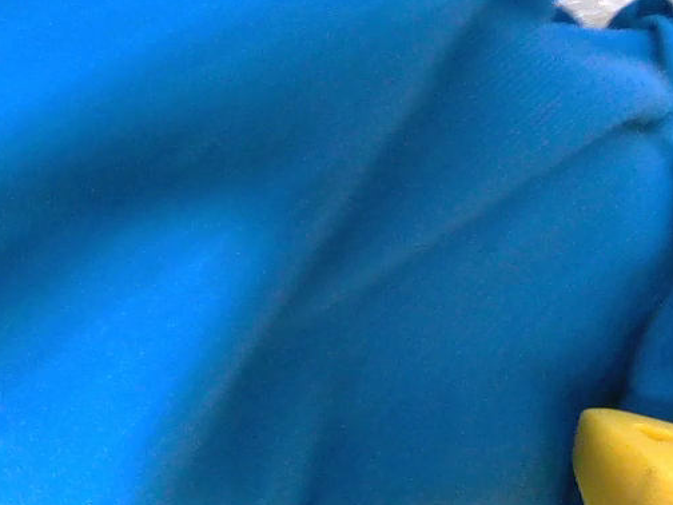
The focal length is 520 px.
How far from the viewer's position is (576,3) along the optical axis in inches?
10.16

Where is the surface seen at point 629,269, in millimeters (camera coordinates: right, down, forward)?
(57, 3, 100)

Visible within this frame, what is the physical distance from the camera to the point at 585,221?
97 mm

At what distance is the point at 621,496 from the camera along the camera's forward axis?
0.257ft

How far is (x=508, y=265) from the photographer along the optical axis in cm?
9.2

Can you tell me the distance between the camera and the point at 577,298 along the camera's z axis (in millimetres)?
97

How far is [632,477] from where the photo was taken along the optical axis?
2.96 inches

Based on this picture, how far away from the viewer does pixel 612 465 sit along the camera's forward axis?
81mm

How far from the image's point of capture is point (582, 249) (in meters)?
0.097

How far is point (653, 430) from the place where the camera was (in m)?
0.079
